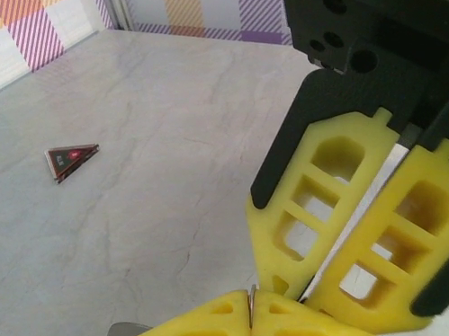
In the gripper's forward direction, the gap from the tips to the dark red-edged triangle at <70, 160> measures 321mm.
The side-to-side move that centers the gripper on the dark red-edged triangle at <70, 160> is 214mm left.
